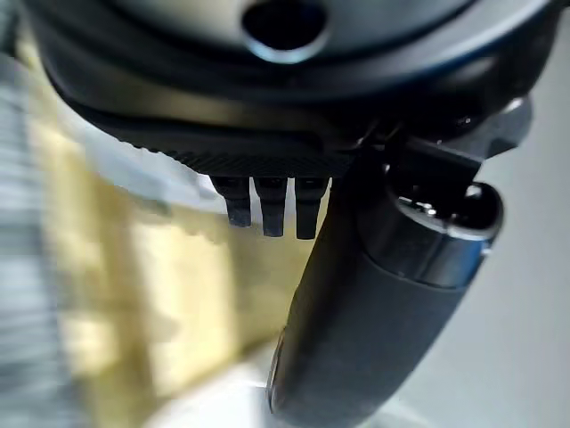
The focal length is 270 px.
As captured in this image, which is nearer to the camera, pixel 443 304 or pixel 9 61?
pixel 443 304

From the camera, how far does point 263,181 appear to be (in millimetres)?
123

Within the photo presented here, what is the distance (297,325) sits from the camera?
0.236ft

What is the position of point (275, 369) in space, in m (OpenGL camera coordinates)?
(-0.007, -0.047, -0.089)

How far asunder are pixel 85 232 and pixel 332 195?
15.2cm

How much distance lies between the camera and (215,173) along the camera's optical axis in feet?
0.28

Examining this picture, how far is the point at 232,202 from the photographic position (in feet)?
0.45

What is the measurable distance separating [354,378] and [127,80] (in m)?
0.08

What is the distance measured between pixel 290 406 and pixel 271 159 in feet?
0.24

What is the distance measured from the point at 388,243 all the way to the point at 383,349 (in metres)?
0.03

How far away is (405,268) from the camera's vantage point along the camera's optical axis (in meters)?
0.05

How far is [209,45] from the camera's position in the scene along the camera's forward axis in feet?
0.13

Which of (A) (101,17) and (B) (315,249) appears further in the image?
(B) (315,249)

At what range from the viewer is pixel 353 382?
0.07m

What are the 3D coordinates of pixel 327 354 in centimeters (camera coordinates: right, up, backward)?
(0.7, -3.1, -6.5)

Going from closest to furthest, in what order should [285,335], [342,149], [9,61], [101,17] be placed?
[101,17] → [342,149] → [285,335] → [9,61]

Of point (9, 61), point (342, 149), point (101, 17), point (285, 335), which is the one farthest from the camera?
point (9, 61)

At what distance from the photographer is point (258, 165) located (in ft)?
0.24

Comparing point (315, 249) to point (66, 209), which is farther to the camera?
point (66, 209)

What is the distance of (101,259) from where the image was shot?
15.6 cm

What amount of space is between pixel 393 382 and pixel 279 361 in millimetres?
35

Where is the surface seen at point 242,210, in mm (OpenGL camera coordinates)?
(-30, 8, -145)

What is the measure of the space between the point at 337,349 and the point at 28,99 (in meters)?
0.17
